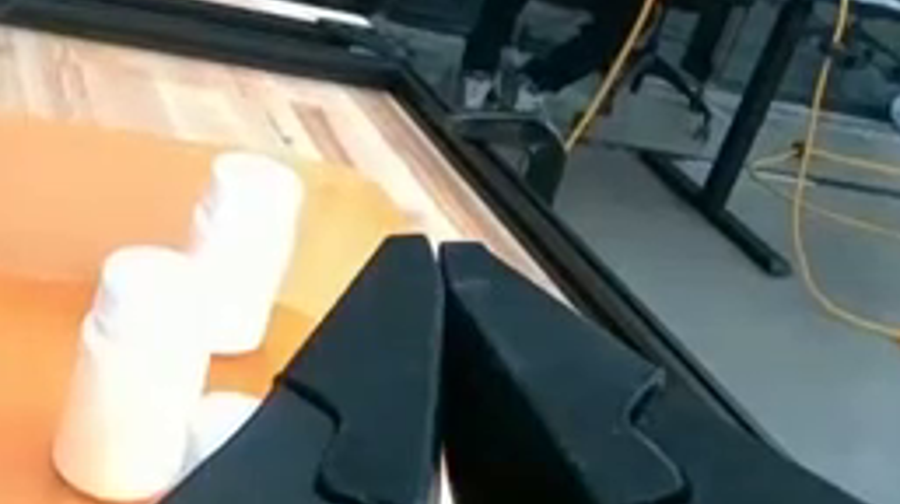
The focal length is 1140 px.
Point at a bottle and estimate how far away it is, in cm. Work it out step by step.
Position in the image: (138, 369)
Edges: (108, 498), (169, 249)
Span in pixels = √((169 - 108)² + (498 - 249)²) = 256 px
Physical span ≈ 7.9 cm
Distance = focal length × physical span / span in pixels = 1140 × 7.9 / 256 = 35.2 cm
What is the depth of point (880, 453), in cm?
240.4
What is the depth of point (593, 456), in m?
0.065
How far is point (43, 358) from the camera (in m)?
0.413
